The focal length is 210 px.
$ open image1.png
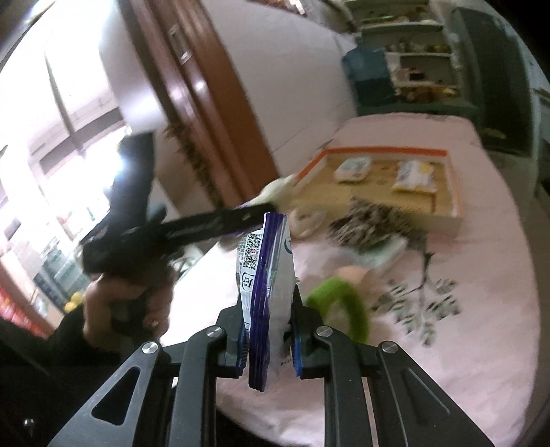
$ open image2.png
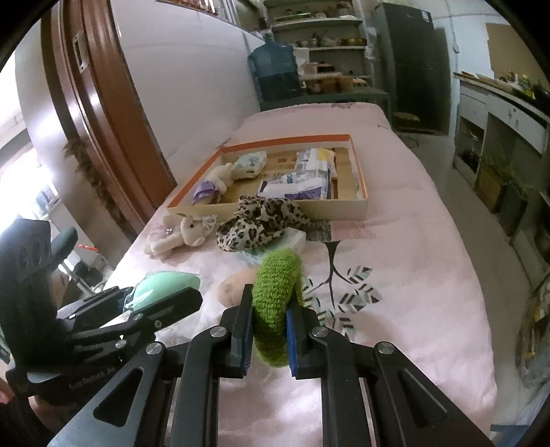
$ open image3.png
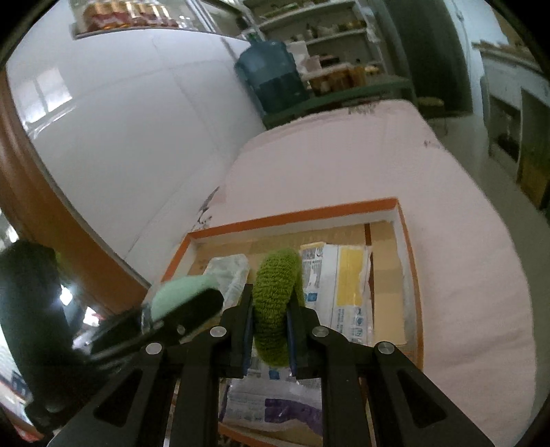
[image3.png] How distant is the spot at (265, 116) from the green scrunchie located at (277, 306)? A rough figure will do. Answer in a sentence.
My estimate is 1109 millimetres.
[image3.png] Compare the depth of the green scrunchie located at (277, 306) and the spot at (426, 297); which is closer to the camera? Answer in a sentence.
That's the green scrunchie located at (277, 306).
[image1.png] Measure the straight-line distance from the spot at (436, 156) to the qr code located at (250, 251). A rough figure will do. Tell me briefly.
Roughly 444 millimetres in a straight line.
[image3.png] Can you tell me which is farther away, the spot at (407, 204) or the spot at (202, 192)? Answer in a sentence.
That would be the spot at (202, 192).
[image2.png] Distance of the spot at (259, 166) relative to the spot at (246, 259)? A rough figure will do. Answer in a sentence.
The distance is about 202 millimetres.
